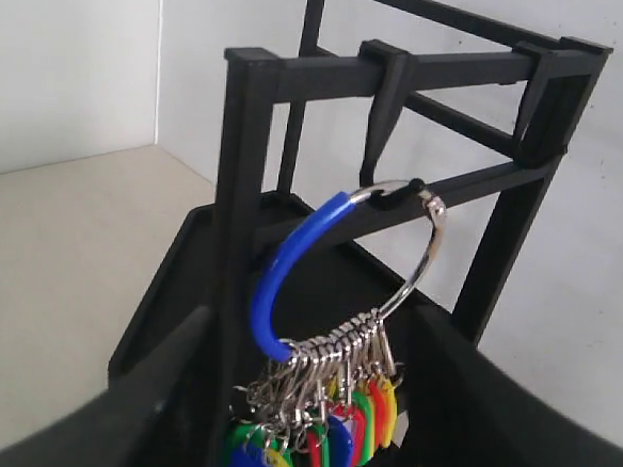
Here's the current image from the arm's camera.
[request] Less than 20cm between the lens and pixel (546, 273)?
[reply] no
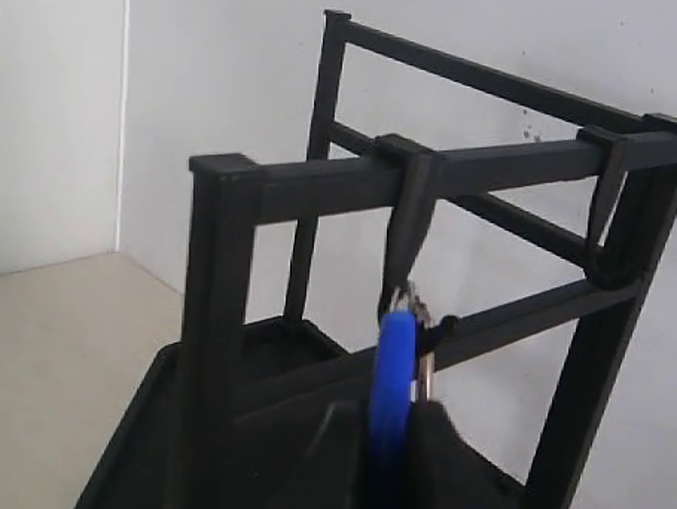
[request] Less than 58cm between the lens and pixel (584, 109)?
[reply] yes
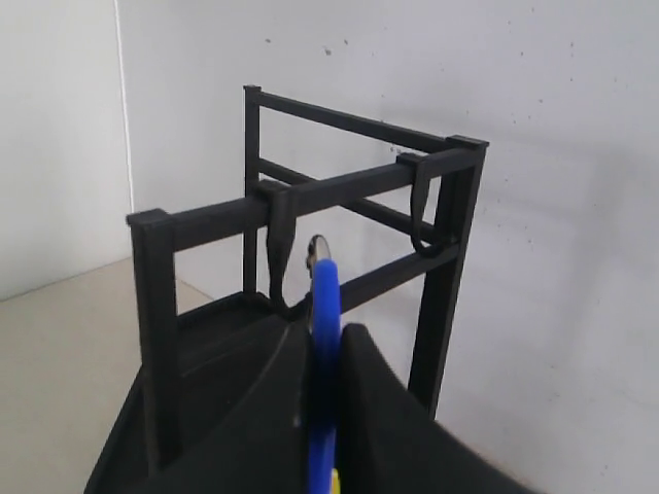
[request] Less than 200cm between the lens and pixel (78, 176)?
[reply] yes
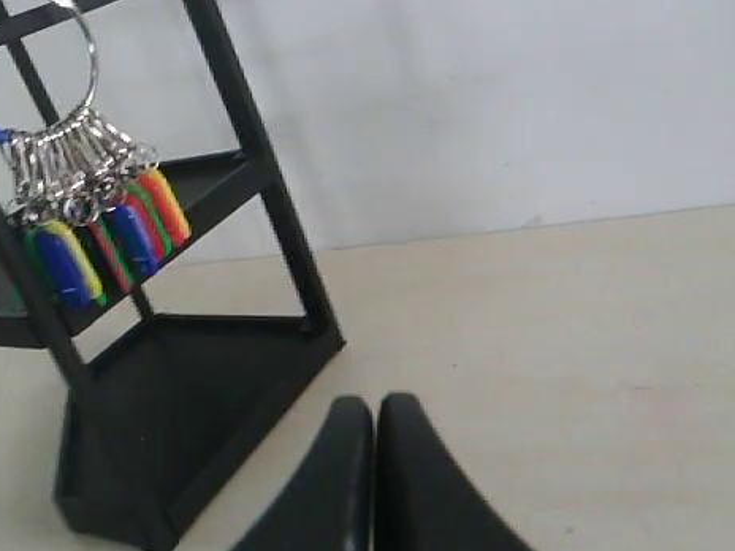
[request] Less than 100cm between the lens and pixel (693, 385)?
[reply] yes
